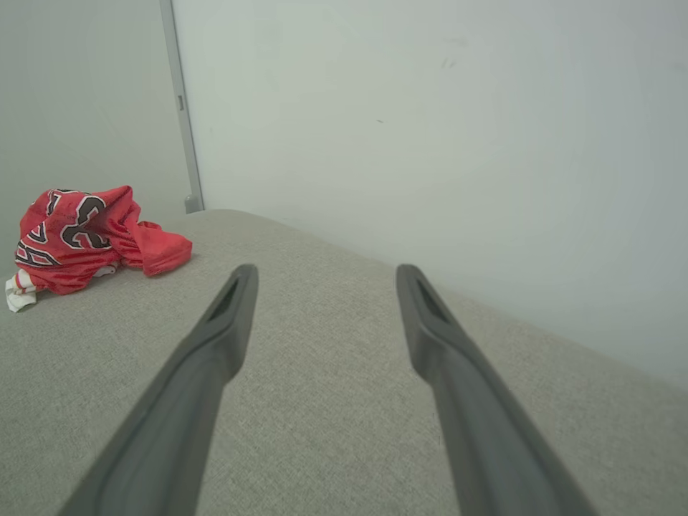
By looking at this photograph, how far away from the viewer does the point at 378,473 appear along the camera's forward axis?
23.1 centimetres

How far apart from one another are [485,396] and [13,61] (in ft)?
3.122

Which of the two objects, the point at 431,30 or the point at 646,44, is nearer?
the point at 646,44

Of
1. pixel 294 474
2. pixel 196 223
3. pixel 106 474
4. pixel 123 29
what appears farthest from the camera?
pixel 123 29

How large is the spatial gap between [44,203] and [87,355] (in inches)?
8.07

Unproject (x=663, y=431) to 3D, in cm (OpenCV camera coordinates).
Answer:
(25.3, 13.7, 27.6)

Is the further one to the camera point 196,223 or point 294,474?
point 196,223

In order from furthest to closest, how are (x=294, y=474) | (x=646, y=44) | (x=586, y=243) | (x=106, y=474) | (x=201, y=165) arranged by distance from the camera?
1. (x=201, y=165)
2. (x=586, y=243)
3. (x=646, y=44)
4. (x=294, y=474)
5. (x=106, y=474)

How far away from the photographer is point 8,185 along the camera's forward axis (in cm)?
66.3

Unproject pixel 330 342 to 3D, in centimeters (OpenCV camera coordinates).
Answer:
(-1.4, 8.0, 33.4)

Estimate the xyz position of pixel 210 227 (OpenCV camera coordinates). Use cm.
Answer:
(-22.3, -5.1, 56.7)

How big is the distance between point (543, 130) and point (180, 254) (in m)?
0.503

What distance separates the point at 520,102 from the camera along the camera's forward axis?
18.62 inches

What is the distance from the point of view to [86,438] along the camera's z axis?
0.241m

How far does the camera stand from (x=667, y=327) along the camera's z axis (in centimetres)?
46.5

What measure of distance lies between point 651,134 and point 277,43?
62.1cm

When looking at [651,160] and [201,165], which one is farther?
[201,165]

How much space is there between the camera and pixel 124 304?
370 millimetres

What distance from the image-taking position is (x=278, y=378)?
292 mm

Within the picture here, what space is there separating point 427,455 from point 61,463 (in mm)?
256

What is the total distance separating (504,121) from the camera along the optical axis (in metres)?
0.493

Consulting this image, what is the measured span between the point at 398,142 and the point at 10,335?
585 millimetres

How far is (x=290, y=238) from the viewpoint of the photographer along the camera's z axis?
550mm
